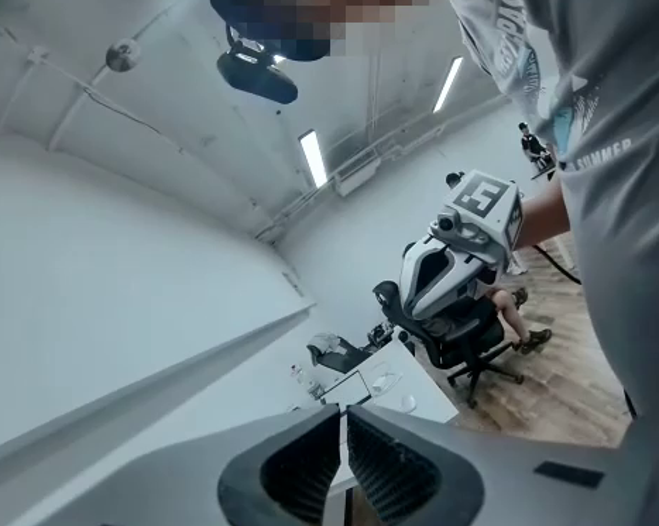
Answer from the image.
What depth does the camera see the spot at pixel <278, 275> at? around 3.52 metres
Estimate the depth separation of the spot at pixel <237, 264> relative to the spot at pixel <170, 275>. around 1.18 metres
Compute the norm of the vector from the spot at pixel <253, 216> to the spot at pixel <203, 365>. around 2.64 metres
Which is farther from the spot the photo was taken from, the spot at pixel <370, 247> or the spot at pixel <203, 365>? the spot at pixel <370, 247>
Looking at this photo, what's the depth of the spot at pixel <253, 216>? around 3.27 metres
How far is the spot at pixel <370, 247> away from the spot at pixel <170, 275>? around 3.46 metres
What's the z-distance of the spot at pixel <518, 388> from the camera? around 0.94 metres
